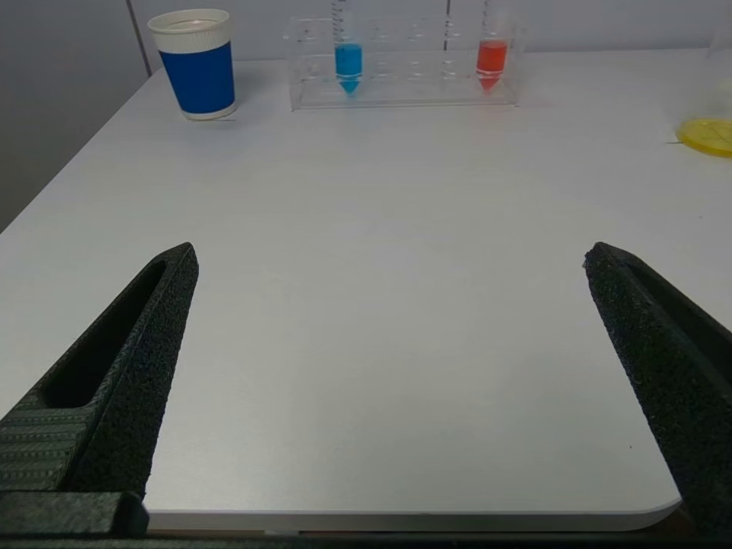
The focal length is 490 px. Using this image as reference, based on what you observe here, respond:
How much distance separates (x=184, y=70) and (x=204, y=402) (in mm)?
363

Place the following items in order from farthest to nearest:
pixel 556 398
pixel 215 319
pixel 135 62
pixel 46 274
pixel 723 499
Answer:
pixel 135 62
pixel 46 274
pixel 215 319
pixel 556 398
pixel 723 499

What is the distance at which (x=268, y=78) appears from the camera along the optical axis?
608 millimetres

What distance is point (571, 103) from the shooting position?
1.728 ft

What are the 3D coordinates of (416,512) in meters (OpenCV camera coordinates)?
(0.021, 0.100, 0.207)

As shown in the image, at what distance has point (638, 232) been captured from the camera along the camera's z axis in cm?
34.9

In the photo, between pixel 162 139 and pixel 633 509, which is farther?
pixel 162 139

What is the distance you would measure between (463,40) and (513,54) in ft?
0.528

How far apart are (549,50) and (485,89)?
0.667 feet

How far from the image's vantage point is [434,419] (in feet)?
0.788

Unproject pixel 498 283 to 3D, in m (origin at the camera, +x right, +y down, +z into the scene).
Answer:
(0.083, 0.006, 0.313)

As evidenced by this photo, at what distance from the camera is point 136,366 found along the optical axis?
85 millimetres

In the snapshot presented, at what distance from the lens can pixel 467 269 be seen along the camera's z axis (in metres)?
0.323

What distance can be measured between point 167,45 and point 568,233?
399 mm

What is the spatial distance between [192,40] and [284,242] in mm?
248

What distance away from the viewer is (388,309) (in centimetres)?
29.8

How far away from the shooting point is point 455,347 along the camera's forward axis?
0.274 meters

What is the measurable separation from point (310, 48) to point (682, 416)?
586mm

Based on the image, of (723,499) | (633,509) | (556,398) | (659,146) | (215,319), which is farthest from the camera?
(659,146)

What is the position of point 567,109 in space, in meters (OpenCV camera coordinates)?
(0.209, -0.171, 0.513)

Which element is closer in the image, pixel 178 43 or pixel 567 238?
pixel 567 238

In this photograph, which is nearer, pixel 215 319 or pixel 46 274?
pixel 215 319

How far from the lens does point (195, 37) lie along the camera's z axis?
454 mm
